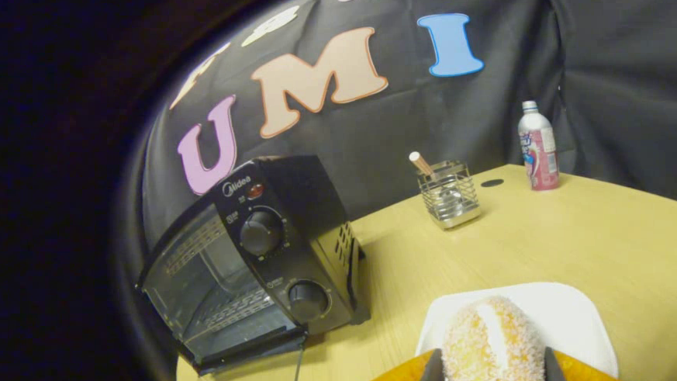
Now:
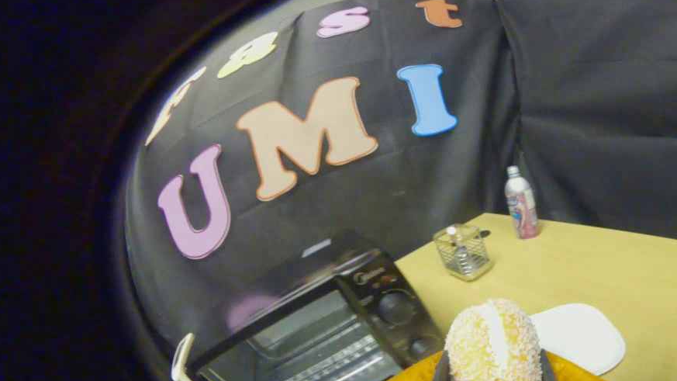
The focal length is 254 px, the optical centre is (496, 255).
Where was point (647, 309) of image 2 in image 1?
[675, 316]
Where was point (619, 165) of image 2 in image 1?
[674, 131]
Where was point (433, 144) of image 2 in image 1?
[452, 86]
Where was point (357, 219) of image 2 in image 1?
[356, 158]
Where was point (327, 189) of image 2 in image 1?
[331, 127]
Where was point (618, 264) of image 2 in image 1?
[649, 235]
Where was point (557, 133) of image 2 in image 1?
[605, 89]
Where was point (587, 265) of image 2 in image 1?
[603, 231]
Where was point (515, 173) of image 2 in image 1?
[530, 108]
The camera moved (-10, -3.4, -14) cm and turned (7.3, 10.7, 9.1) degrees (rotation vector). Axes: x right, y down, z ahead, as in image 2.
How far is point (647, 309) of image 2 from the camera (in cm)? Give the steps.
Match in image 1: (675, 316)
Lens distortion: too large to triangulate
Depth by eye ≈ 30.8 cm
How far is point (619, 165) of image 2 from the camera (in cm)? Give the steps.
Match in image 1: (674, 131)
Lens distortion: too large to triangulate
Depth by eye ≈ 77.1 cm
